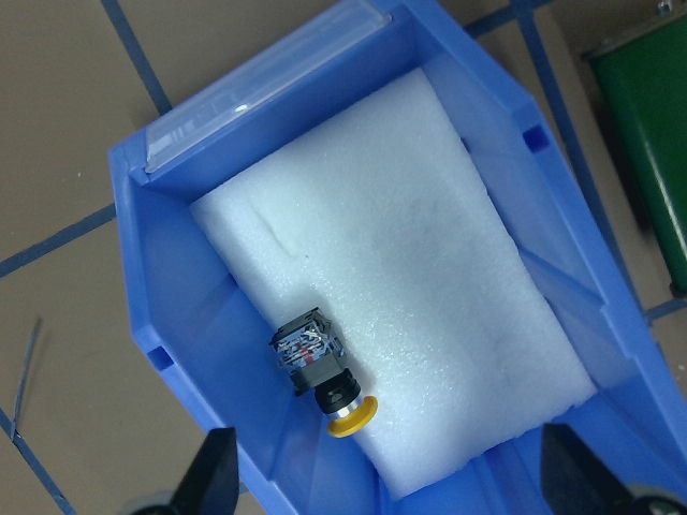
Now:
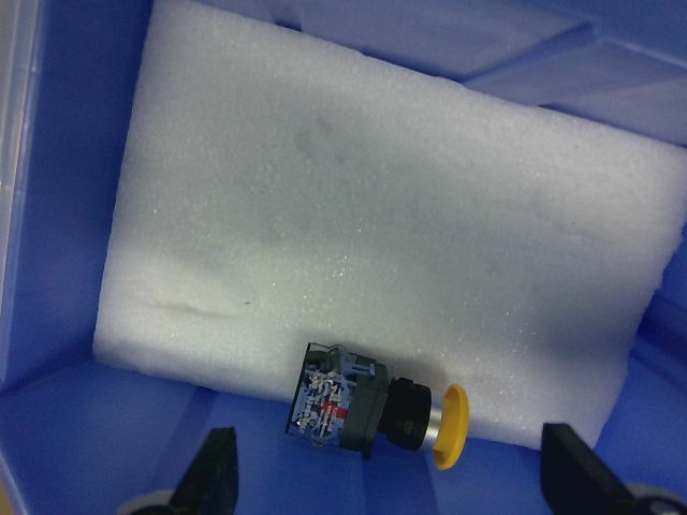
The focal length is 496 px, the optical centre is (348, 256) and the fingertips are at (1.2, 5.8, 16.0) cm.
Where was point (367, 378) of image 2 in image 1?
[337, 354]
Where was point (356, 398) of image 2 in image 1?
[324, 359]
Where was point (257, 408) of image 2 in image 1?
[249, 312]
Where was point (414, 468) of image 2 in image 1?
[314, 419]
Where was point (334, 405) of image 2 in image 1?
[310, 352]
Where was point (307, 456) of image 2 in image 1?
[268, 367]
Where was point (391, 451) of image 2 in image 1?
[310, 400]
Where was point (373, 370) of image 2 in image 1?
[342, 352]
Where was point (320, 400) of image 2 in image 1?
[305, 344]
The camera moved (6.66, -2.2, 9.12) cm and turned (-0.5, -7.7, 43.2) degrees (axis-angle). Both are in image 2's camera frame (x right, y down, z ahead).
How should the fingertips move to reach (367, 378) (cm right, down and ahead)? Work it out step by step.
Match in image 1: (337, 354)
Lens distortion: small
Corrected for the turn = (337, 354) rotated by (0.5, 7.7, -43.2) degrees = (467, 308)
Disparity in x = 467 - 367 = 100 px
Pixels from centre = 467 - 348 = 119 px
Depth = (focal length * move right - pixels from centre * move ahead) / disparity = (496 * 6.66 - 119 * 9.12) / 100 = (3303.36 - 1085.28) / 100 = 2218.08 / 100 = 22.2 cm
Right of the camera = (x - centre x) * depth / focal length = (367 - 348) * 22.2 / 496 = 0.9 cm
Down from the camera = (y - centre y) * depth / focal length = (378 - 256) * 22.2 / 496 = 5.5 cm
From the fingertips = (right, down, depth) - fingertips = (0.9, 5.5, 22.2) - (1.2, 5.8, 16.0) = (-0.3, -0.3, 6.2) cm
Between the fingers? no
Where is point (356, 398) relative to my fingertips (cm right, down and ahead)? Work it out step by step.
Match in image 1: (324, 359)
Lens distortion: small
Corrected for the turn = (324, 359) rotated by (0.5, 7.7, -43.2) degrees = (461, 320)
Disparity in x = 461 - 356 = 105 px
Pixels from centre = 461 - 348 = 113 px
Depth = (focal length * move right - pixels from centre * move ahead) / disparity = (496 * 6.66 - 113 * 9.12) / 105 = (3303.36 - 1030.56) / 105 = 2272.8 / 105 = 21.6 cm
Right of the camera = (x - centre x) * depth / focal length = (356 - 348) * 21.6 / 496 = 0.3 cm
Down from the camera = (y - centre y) * depth / focal length = (398 - 256) * 21.6 / 496 = 6.2 cm
From the fingertips = (right, down, depth) - fingertips = (0.3, 6.2, 21.6) - (1.2, 5.8, 16.0) = (-0.9, 0.4, 5.6) cm
Between the fingers? no
